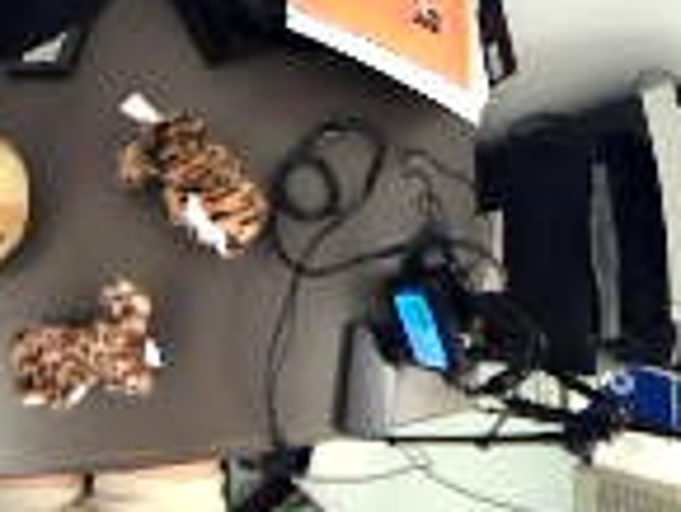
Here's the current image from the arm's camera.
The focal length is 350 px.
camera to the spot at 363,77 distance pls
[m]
0.520 meters
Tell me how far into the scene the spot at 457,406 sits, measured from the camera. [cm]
51.6 centimeters
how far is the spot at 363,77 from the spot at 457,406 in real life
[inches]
21.2 inches
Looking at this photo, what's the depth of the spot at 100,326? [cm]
27.8 centimeters
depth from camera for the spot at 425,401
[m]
0.486 meters
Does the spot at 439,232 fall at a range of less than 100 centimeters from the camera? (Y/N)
Y
